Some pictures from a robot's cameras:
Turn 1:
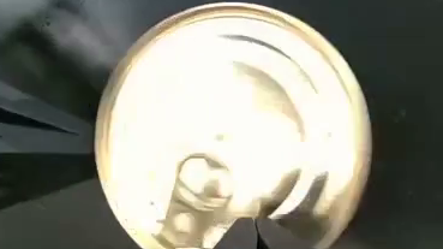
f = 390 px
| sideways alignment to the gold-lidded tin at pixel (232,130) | 0.6 cm to the left |
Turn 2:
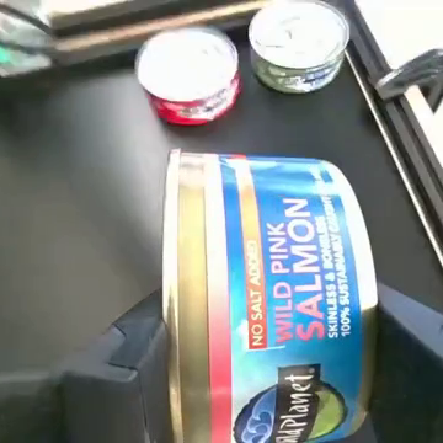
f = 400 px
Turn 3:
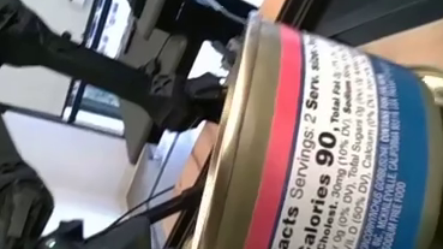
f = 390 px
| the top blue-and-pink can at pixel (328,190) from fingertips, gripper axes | 1.0 cm to the right, then 2.6 cm up, then 3.0 cm back |
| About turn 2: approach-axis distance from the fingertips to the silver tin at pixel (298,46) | 28.1 cm |
